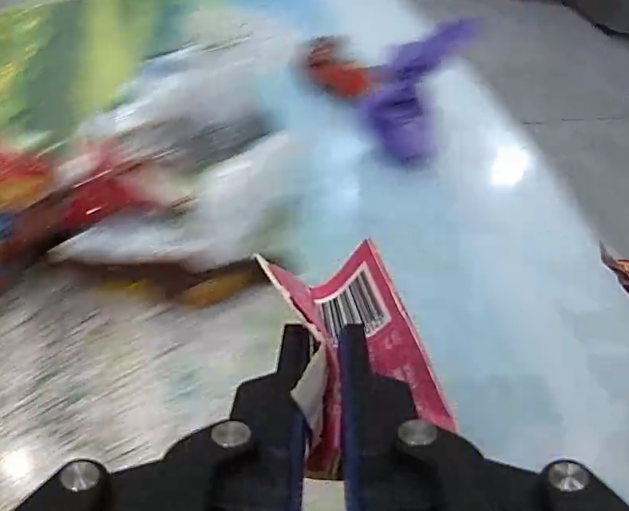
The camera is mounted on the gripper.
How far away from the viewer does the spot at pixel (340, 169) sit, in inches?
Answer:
Roughly 11 in from the viewpoint.
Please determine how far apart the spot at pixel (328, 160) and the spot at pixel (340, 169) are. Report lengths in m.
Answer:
About 0.01 m, straight-line.
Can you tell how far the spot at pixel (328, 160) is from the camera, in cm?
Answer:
29 cm, roughly.
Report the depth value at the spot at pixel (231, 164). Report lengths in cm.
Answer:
It's 24 cm away.
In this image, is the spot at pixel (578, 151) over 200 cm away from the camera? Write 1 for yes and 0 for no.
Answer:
0
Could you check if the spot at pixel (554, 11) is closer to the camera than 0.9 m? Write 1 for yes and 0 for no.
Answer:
0
